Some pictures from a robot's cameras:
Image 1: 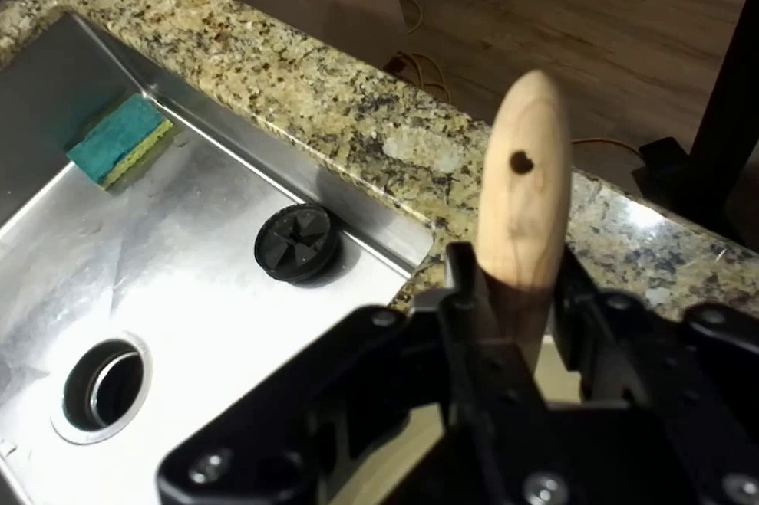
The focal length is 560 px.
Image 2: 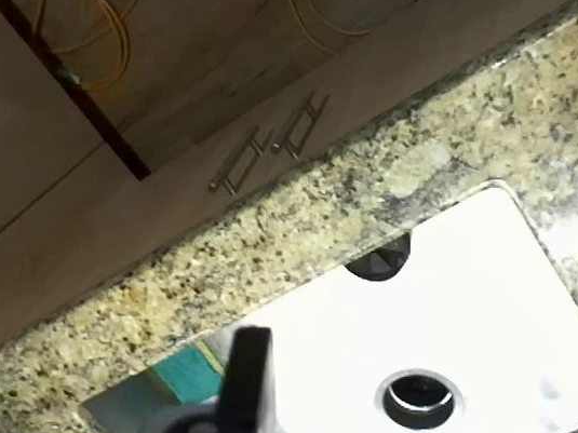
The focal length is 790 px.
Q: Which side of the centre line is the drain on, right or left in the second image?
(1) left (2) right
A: (2)
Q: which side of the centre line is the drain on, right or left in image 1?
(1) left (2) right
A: (1)
